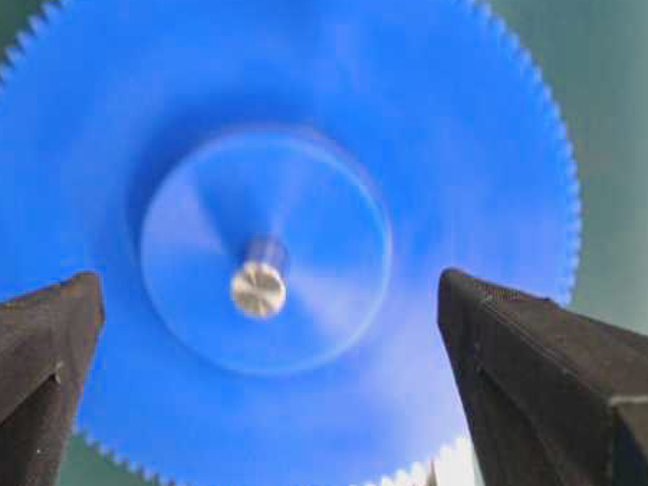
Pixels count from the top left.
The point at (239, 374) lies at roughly 24.2 cm from the camera.
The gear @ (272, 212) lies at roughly 22.1 cm from the camera.
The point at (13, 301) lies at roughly 14.3 cm from the camera.
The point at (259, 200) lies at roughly 22.0 cm from the camera.
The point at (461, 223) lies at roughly 22.9 cm from the camera.
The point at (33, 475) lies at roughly 13.2 cm from the camera.
